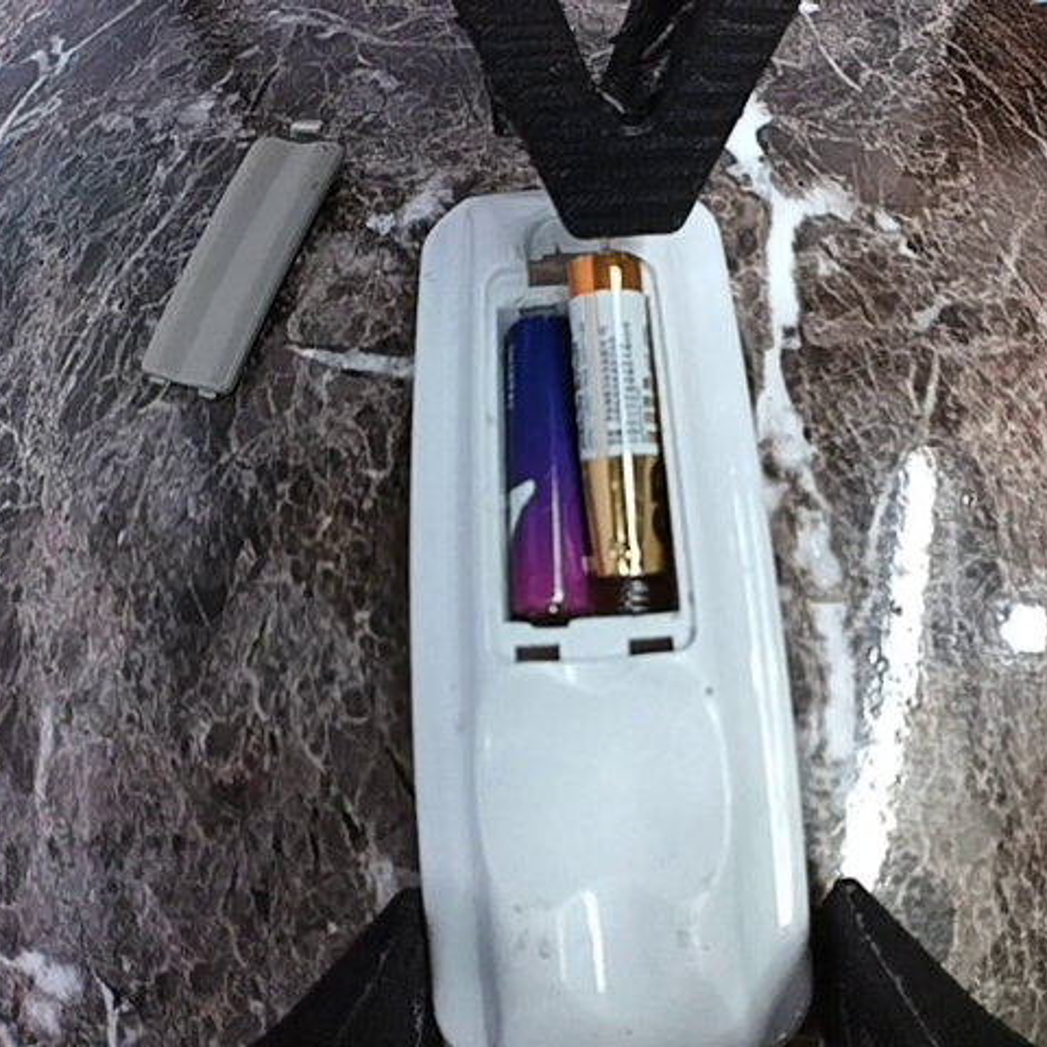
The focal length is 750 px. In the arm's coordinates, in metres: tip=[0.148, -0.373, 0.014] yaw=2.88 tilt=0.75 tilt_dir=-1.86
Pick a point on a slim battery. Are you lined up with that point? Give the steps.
Slim battery: at (548, 550)
Where the gripper would land if lowered straight down: (632, 922)
Error right in the picture ≈ -0.011 m
Error up in the picture ≈ 0.049 m
Picture right, in the arm's axes = (cos(yaw), sin(yaw)) = (cos(2.88), sin(2.88)) = (-0.966, 0.259)
Picture up, in the arm's axes = (-sin(yaw), cos(yaw)) = (-0.259, -0.966)
Move = error right × picture right + error up × picture up = -0.011 × (-0.966, 0.259) + 0.049 × (-0.259, -0.966) = (-0.002, -0.050) m
Goal = tip + move = (0.148, -0.373) + (-0.002, -0.050) = (0.146, -0.423) m
Distance to move = √((-0.002)² + (-0.050)²) = 0.050 m
Lined up (within 0.02 m)? 0.050 ≥ 0.02, so no
